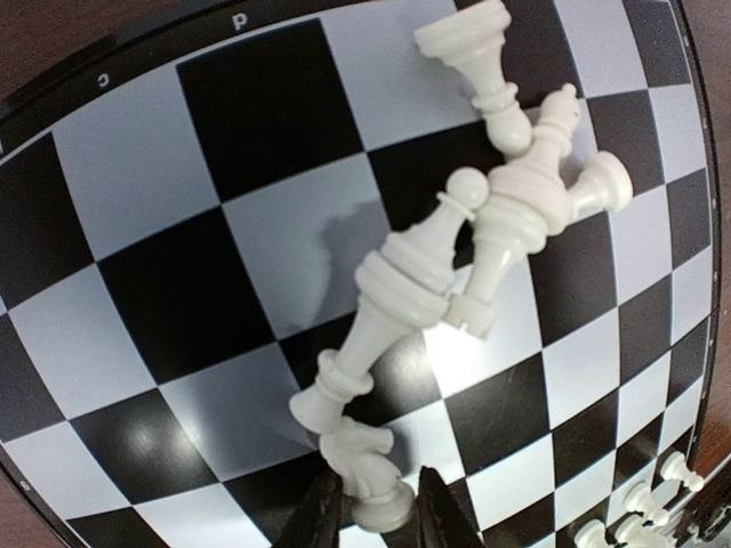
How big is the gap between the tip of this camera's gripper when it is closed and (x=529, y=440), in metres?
0.050

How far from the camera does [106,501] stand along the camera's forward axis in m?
0.081

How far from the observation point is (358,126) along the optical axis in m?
0.075

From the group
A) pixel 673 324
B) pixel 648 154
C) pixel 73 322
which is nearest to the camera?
pixel 73 322

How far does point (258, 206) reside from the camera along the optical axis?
7.4cm

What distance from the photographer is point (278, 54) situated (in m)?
0.067

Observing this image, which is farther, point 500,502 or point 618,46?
point 500,502

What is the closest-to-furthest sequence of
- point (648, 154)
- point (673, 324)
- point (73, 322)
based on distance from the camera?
point (73, 322) → point (648, 154) → point (673, 324)

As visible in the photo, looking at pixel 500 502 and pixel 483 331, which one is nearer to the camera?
pixel 483 331

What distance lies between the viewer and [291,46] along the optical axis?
0.067 metres

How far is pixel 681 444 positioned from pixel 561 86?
7.22 inches

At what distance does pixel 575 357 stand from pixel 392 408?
0.189ft

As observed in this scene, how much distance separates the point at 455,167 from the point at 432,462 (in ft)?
0.258

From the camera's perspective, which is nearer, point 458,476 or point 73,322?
point 73,322

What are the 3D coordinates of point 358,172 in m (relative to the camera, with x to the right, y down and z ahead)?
(-0.004, -0.023, 0.077)

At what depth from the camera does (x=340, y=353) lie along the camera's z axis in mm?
77

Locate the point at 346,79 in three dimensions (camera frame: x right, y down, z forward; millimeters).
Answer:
(-6, -42, 72)

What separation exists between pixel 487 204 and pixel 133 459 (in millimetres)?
106

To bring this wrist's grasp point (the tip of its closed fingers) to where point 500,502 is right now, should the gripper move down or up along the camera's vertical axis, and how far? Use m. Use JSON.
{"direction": "down", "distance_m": 0.022}

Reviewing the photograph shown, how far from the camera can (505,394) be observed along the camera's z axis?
0.328 ft

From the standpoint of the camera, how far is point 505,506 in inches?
4.50

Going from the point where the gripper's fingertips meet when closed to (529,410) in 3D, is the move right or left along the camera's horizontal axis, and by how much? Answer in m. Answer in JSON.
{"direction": "right", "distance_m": 0.045}

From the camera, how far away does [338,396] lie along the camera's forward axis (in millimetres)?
78

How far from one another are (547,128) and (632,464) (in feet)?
0.485

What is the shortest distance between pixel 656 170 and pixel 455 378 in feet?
0.300

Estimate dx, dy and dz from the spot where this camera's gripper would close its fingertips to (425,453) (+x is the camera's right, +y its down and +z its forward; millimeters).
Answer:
(13, -6, 6)

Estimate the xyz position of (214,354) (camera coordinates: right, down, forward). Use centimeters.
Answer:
(-3.6, 1.5, 7.9)
